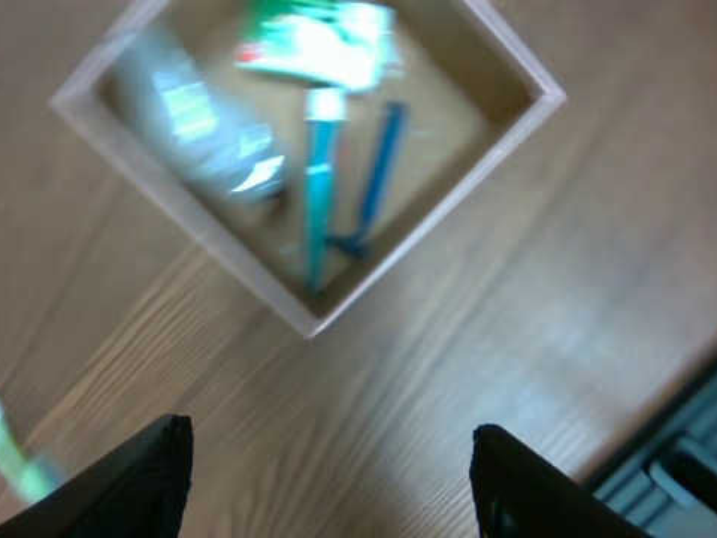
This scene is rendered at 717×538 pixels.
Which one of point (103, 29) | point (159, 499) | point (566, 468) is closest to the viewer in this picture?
point (159, 499)

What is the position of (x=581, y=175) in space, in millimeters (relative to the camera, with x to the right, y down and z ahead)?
(169, -71, 378)

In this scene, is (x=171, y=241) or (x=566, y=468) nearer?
(x=171, y=241)

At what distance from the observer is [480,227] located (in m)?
0.378

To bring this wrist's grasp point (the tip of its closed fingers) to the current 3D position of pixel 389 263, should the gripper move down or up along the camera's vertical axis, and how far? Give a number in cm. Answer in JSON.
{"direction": "up", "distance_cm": 3.7}

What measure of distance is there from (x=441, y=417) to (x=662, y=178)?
0.828 ft

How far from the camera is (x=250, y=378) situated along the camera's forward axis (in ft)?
1.244

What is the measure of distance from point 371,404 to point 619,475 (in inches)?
8.12

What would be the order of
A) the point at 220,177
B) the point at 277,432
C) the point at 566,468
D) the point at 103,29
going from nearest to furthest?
1. the point at 220,177
2. the point at 103,29
3. the point at 277,432
4. the point at 566,468

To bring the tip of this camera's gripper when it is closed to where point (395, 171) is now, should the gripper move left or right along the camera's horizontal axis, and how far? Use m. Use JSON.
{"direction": "right", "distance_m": 0.033}

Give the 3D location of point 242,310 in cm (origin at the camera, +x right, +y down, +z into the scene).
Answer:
(-9.0, 3.2, 37.1)

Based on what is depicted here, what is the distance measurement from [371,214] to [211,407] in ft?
0.648

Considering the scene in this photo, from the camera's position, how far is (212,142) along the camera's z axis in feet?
0.724

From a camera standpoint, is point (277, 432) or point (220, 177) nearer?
point (220, 177)

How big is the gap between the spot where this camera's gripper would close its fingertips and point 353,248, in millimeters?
278

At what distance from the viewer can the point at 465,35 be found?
0.283 meters

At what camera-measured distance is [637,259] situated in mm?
392

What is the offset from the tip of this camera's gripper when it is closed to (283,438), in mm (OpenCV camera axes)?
(-55, 103, 294)

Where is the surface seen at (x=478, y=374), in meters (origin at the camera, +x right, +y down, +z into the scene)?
(0.096, 0.084, 0.395)

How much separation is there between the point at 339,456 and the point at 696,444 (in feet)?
0.919

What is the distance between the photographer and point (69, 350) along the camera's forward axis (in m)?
0.363

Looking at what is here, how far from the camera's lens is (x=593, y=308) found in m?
0.395

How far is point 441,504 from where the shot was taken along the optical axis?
0.409m

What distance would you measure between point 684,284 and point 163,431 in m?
0.431

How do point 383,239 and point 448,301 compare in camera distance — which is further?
point 448,301

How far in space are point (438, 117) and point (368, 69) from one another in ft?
0.218

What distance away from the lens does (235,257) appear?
0.264 m
